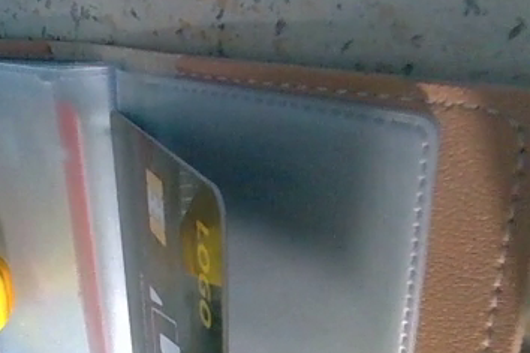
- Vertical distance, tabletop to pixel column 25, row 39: 0 cm
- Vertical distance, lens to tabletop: 8 cm
